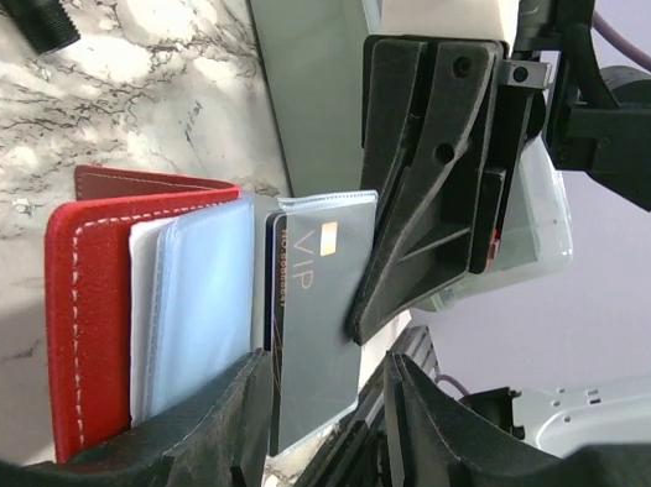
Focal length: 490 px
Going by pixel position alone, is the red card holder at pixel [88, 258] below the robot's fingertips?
No
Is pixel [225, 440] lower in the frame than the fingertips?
Yes
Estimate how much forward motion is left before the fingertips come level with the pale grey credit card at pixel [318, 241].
0.036 m
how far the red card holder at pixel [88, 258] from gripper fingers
0.077 m
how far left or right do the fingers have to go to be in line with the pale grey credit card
Left 0.003 m
